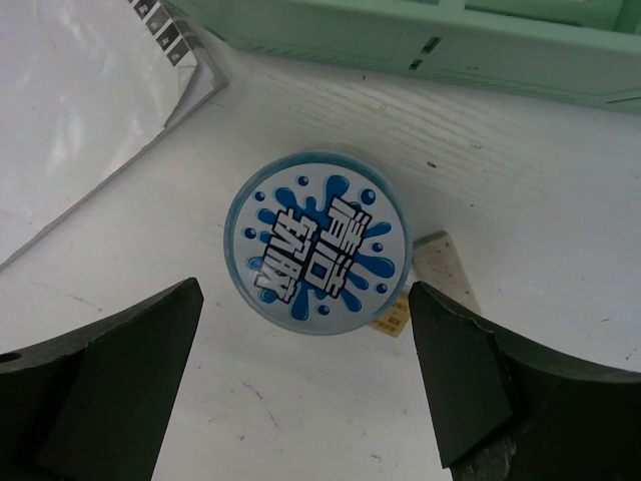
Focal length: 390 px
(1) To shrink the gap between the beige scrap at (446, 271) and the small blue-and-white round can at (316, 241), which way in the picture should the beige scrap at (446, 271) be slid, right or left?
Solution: left
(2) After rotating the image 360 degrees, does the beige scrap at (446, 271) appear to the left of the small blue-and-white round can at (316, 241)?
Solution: no
